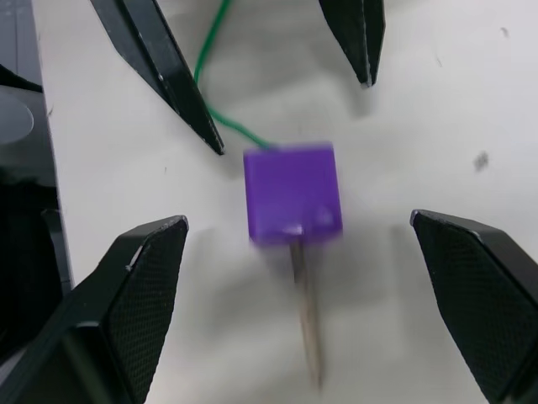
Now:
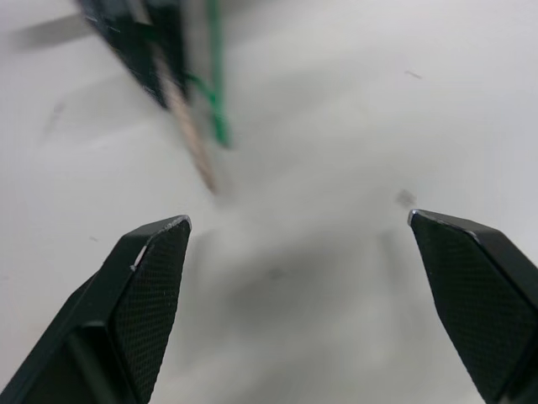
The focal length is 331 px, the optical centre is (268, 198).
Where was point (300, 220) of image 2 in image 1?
[363, 175]
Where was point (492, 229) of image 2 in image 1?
on the gripper
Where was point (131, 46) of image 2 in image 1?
moved
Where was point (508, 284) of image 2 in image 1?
on the gripper
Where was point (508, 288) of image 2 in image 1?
on the gripper
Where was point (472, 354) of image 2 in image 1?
on the gripper
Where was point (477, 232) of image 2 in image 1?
on the gripper
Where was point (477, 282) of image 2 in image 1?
on the gripper
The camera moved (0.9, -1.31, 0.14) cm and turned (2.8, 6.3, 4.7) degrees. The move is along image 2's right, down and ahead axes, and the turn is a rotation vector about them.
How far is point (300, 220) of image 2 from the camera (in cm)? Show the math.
Same point in image 1: (363, 175)
Lens distortion: small
Without the rotation = (363, 175) rotated by (-2.8, -6.3, -4.7) degrees = (323, 186)
Parallax in y = 186 − 220 = -34 px
Pixels from centre = 186 − 198 = -12 px
Depth = (focal length × move down − pixels from centre × move ahead) / parallax = (331 × (-1.31) − (-12) × 0.14) / (-34) = (-433.61 − (-1.68)) / (-34) = -431.93 / (-34) = 12.7 cm
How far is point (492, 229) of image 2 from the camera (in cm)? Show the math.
Same point in image 1: it moves with the camera, so can't triangulate
Estimated depth ≈ 7.5 cm
